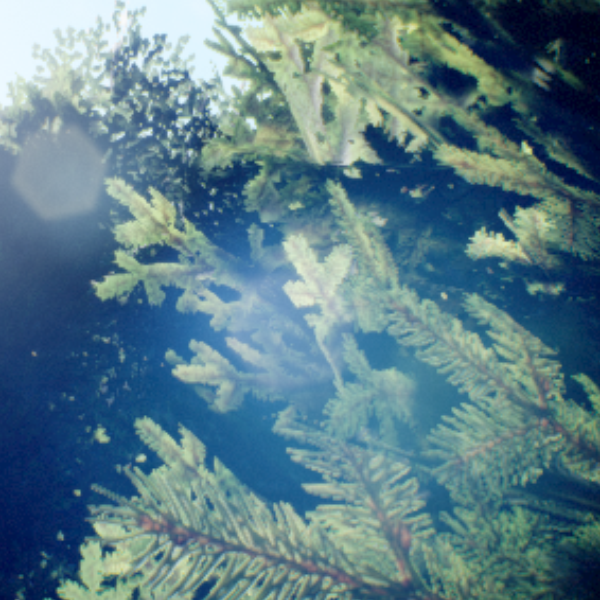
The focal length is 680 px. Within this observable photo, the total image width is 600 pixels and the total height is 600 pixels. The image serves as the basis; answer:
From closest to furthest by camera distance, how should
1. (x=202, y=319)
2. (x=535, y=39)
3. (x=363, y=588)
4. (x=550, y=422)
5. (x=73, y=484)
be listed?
(x=363, y=588) → (x=550, y=422) → (x=535, y=39) → (x=73, y=484) → (x=202, y=319)

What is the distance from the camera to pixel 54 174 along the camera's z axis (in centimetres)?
1242

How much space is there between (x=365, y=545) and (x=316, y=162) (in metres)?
4.08

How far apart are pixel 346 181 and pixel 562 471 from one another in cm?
247

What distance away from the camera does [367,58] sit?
13.8 feet

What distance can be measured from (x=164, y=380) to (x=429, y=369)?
17003mm

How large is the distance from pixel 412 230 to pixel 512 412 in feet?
8.45

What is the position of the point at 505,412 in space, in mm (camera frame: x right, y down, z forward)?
(569, 314, 2186)

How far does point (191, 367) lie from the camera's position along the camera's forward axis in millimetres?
5938

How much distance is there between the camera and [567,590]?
202cm

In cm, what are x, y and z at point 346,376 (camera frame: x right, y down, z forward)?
(26, 47, 460)

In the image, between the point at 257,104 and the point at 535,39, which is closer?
the point at 535,39

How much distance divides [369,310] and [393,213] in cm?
131

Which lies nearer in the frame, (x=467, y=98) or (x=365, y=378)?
(x=365, y=378)

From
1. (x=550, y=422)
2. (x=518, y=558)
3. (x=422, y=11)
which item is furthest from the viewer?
(x=422, y=11)

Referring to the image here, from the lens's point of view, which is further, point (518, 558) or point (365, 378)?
point (365, 378)

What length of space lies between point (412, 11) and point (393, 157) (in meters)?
2.64

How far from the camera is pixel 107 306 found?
14.1 metres

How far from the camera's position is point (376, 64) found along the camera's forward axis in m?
4.21

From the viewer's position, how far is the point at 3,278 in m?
11.4

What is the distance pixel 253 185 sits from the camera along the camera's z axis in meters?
5.19

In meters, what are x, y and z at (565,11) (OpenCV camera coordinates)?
(1.29, -1.47, 3.64)

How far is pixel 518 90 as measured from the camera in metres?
3.30
